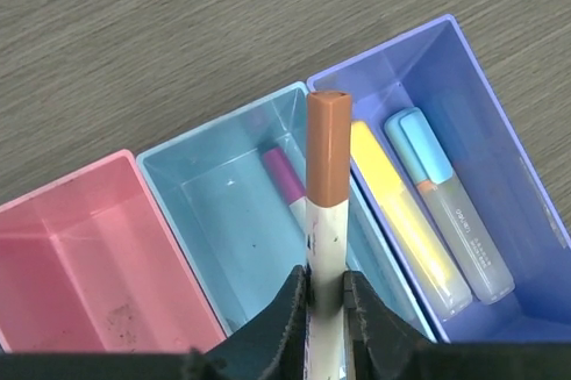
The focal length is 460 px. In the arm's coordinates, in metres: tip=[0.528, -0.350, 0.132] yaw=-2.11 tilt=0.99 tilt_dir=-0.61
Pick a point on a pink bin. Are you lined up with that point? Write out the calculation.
Pink bin: pixel (78, 267)
Going straight down, the gripper lands at: (329, 276)
Offset right in the picture ≈ -0.120 m
Offset up in the picture ≈ 0.003 m
Picture right, in the arm's axes = (cos(yaw), sin(yaw)) = (cos(-2.11), sin(-2.11)) = (-0.513, -0.858)
Picture up, in the arm's axes = (-sin(yaw), cos(yaw)) = (0.858, -0.513)
Move = offset right * picture right + offset up * picture up = -0.120 * (-0.513, -0.858) + 0.003 * (0.858, -0.513) = (0.064, 0.101) m
Target = tip + move = (0.528, -0.350) + (0.064, 0.101) = (0.592, -0.249) m
Length of the move = sqrt(0.064^2 + 0.101^2) = 0.120 m
Lined up (within 0.02 m)? 0.120 >= 0.02, so no
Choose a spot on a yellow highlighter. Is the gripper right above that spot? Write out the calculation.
Yellow highlighter: pixel (443, 285)
Going straight down, the gripper lands at: (329, 276)
Offset right in the picture ≈ 0.072 m
Offset up in the picture ≈ -0.006 m
Picture right, in the arm's axes = (cos(yaw), sin(yaw)) = (cos(-2.11), sin(-2.11)) = (-0.513, -0.858)
Picture up, in the arm's axes = (-sin(yaw), cos(yaw)) = (0.858, -0.513)
Move = offset right * picture right + offset up * picture up = 0.072 * (-0.513, -0.858) + (-0.006) * (0.858, -0.513) = (-0.042, -0.059) m
Target = tip + move = (0.528, -0.350) + (-0.042, -0.059) = (0.486, -0.409) m
Length of the move = sqrt((-0.042)^2 + (-0.059)^2) = 0.072 m
Lined up (within 0.02 m)? 0.072 >= 0.02, so no
